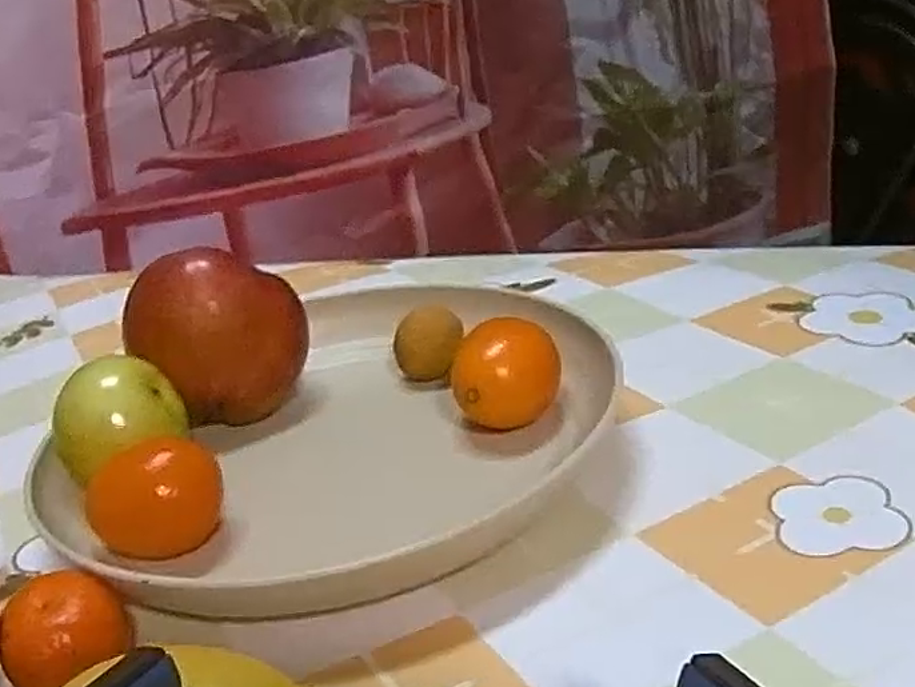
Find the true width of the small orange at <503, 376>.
My estimate is 3.6 centimetres.
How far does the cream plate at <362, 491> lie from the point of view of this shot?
I'd say 31.6 centimetres.
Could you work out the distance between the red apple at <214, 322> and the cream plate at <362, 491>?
It's about 8.3 centimetres.
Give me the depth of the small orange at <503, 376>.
Roughly 31.9 centimetres from the viewpoint.
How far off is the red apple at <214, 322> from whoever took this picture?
Looks like 34.2 centimetres.
